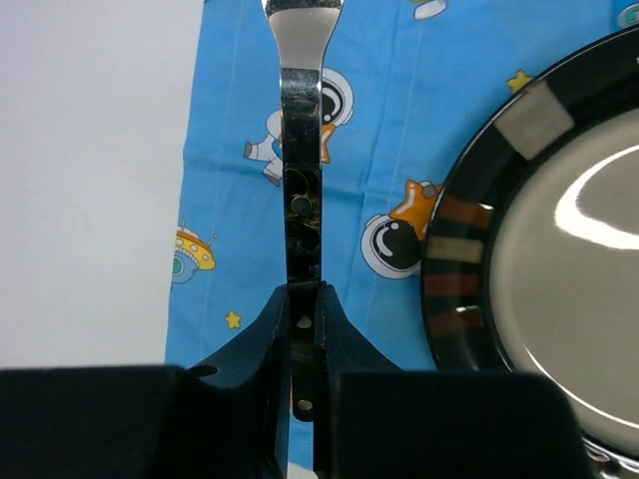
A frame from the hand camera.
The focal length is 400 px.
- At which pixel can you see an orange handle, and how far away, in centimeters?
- No orange handle in view, so I can't say.
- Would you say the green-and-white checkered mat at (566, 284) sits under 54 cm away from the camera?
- No green-and-white checkered mat in view, so I can't say.
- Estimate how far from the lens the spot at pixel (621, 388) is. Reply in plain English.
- 18.3 cm or so.
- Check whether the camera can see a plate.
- Yep
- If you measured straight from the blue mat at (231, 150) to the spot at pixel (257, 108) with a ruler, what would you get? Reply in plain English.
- That's roughly 3.1 cm.
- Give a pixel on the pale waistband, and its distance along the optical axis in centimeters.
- I can't tell, because I don't see any pale waistband.
